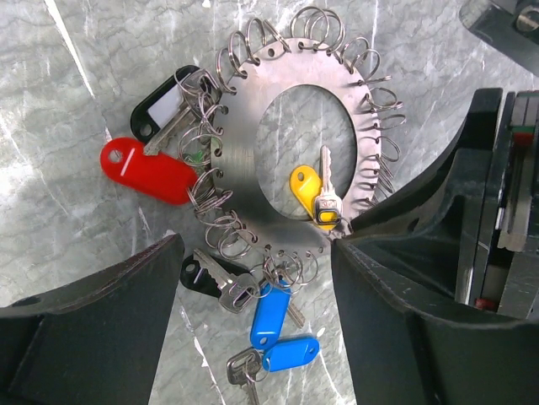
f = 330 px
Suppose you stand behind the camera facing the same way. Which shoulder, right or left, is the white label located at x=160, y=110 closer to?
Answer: Left
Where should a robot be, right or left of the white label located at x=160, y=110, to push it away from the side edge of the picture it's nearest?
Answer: Left
